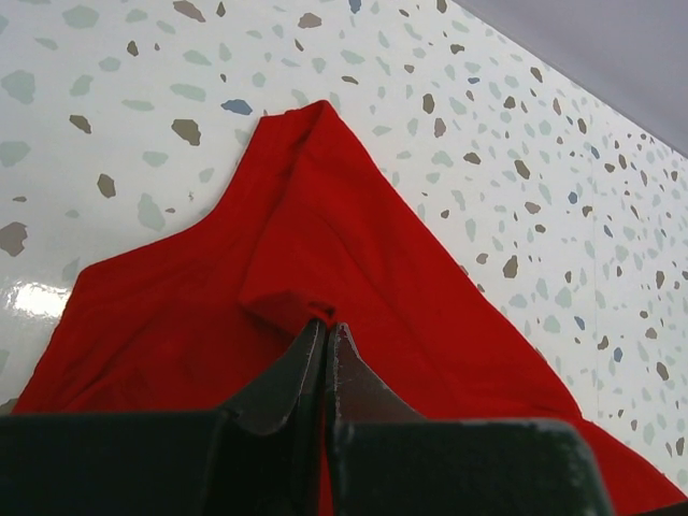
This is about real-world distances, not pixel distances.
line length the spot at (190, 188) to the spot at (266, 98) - 0.086 m
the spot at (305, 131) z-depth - 0.287 m
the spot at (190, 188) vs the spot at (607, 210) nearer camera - the spot at (190, 188)
